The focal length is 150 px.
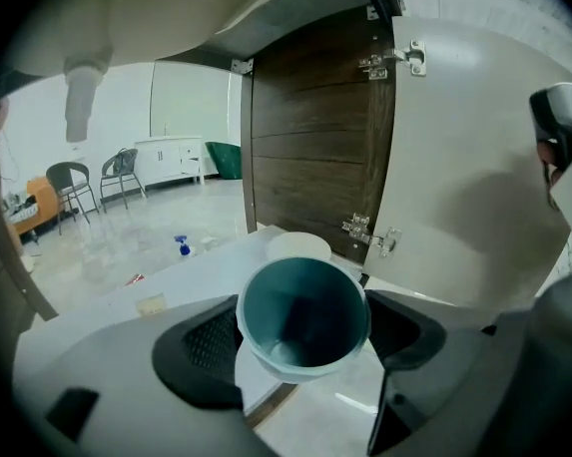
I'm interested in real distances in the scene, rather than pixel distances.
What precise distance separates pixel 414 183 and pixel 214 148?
111.09 inches

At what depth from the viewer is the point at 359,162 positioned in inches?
8.59

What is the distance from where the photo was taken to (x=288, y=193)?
37.2 centimetres

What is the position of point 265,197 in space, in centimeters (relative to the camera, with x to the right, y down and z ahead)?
(-6.4, -9.5, 45.2)

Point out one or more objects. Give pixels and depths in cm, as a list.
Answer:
- wood side panel (323, 140): 25.3 cm

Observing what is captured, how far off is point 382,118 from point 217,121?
3552 millimetres

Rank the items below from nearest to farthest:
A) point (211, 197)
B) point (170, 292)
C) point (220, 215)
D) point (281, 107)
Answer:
point (170, 292) < point (281, 107) < point (220, 215) < point (211, 197)

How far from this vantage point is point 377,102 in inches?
6.27

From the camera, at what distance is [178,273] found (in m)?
0.27

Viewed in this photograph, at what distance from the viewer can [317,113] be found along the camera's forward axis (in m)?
0.24

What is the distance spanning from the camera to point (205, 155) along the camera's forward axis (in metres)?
2.61

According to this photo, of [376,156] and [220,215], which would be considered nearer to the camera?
[376,156]

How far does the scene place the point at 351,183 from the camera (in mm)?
243

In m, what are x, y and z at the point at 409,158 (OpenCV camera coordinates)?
(0.169, -0.097, 0.155)

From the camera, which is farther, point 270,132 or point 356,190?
point 270,132

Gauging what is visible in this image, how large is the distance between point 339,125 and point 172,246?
96.8 cm

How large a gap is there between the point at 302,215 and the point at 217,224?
85.3 cm

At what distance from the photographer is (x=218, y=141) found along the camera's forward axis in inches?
110.23
